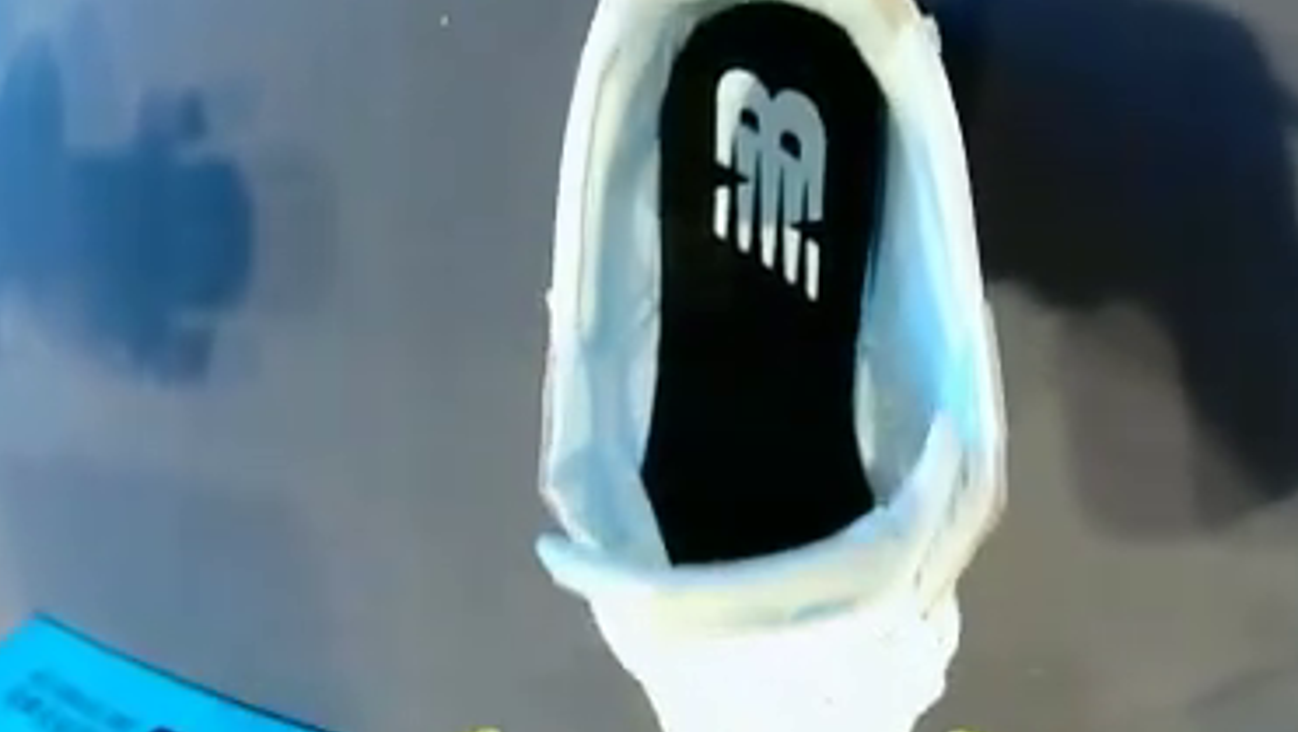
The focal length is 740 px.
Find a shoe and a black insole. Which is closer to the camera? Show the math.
Shoe: pixel (771, 408), depth ~ 21.0 cm
Black insole: pixel (771, 120), depth ~ 17.6 cm
Depths: 17.6 < 21.0
Closer to the camera: black insole
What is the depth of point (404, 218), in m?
0.242
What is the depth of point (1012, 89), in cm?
19.7
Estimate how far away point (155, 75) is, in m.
0.233
